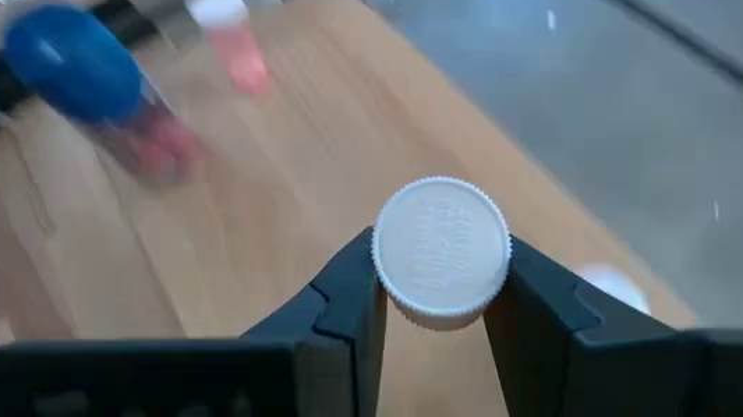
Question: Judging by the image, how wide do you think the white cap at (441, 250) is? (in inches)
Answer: Around 1.0 in

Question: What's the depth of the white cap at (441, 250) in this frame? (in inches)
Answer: Around 3.3 in

